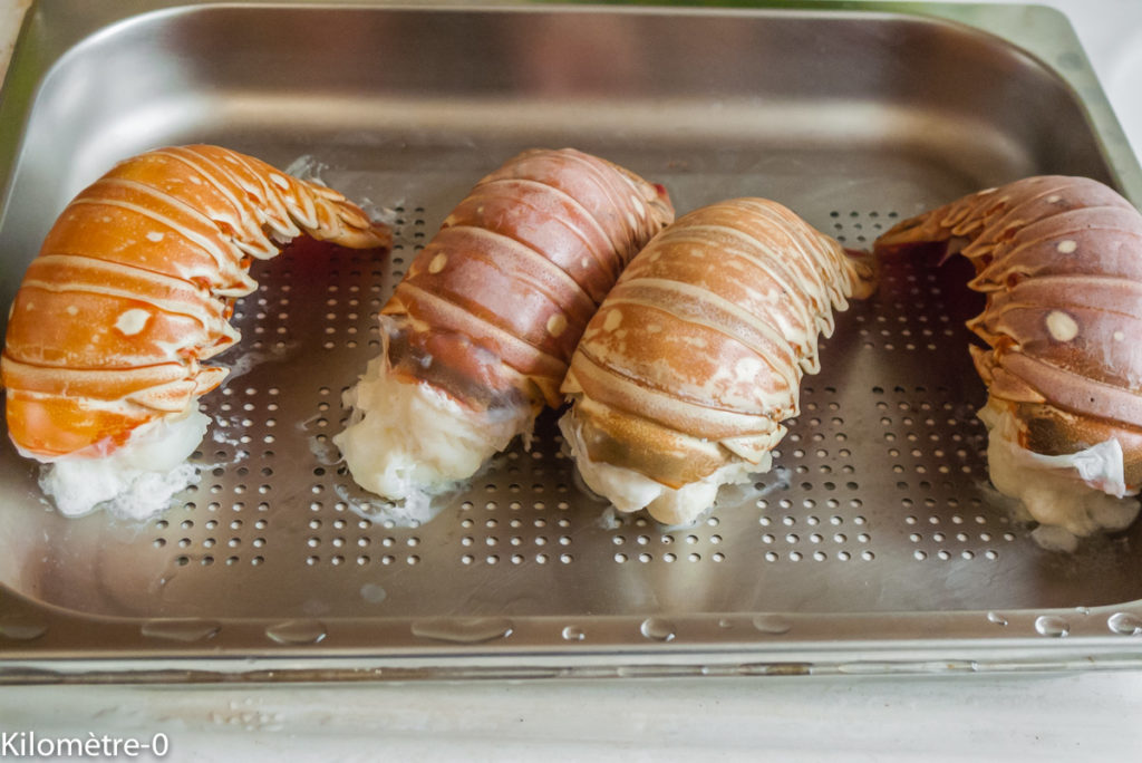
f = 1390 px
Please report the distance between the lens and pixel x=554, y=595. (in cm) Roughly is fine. 41 centimeters
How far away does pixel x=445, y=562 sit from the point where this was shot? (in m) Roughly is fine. 0.41 meters
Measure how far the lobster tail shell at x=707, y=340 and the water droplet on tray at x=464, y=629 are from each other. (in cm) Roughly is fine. 10 centimeters
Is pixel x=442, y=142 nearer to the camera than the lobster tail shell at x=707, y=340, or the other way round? The lobster tail shell at x=707, y=340
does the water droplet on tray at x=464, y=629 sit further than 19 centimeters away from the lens Yes
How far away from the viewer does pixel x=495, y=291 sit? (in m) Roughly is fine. 0.40 meters
